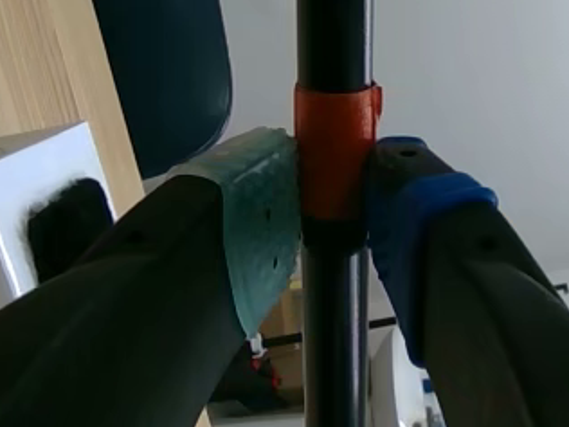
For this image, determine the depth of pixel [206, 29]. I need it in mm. Roughly 710 millimetres from the viewpoint.
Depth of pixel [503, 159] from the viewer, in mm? About 1975 millimetres.
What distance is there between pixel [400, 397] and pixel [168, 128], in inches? It comes to 67.3 inches.
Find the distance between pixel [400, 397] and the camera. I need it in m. I'd estimate 2.212 metres.
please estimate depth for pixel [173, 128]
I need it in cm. Close to 70.3 centimetres.
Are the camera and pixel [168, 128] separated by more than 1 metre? no
